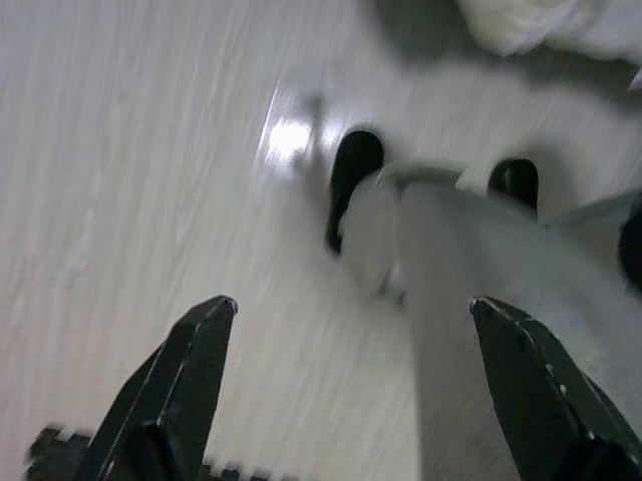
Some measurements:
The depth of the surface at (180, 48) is 57 centimetres.
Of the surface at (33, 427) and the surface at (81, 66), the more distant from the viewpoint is the surface at (33, 427).
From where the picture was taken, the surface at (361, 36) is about 56 centimetres away.
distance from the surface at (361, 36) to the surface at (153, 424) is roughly 59 centimetres
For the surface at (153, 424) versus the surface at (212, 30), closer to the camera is the surface at (153, 424).
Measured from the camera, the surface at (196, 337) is 9 centimetres away.
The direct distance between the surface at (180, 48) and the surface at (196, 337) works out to 59 centimetres.
